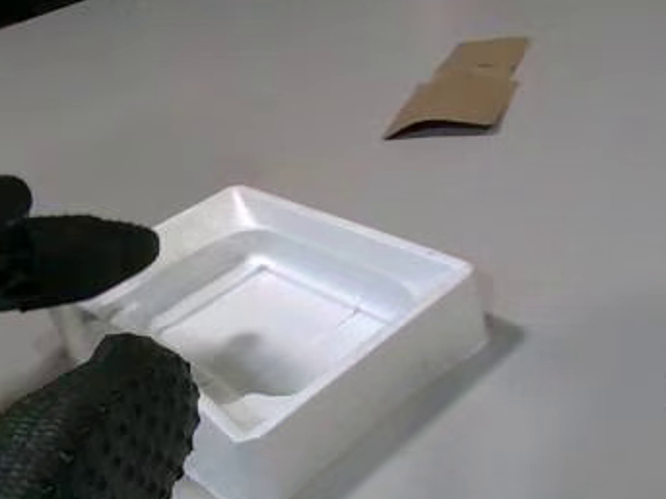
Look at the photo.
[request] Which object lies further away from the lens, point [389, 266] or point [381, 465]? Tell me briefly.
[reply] Probably point [389, 266].
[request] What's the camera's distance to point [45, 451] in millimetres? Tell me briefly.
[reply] Depth: 71 mm.
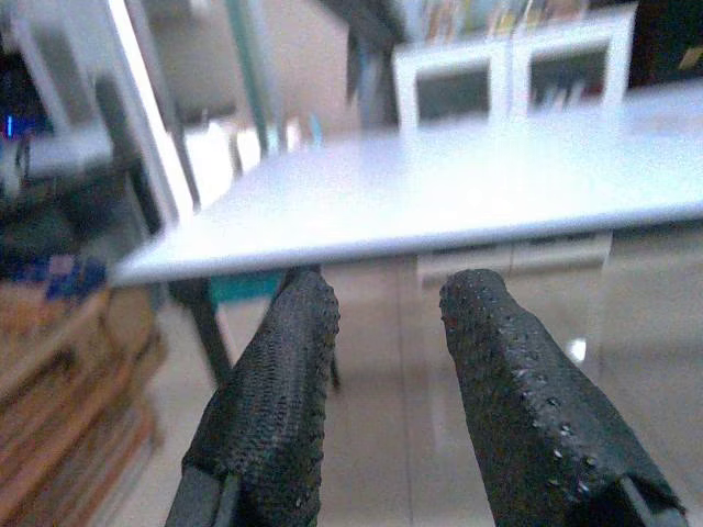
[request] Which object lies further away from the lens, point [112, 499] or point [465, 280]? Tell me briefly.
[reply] Probably point [112, 499].
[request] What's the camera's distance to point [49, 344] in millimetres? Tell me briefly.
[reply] Depth: 862 mm.
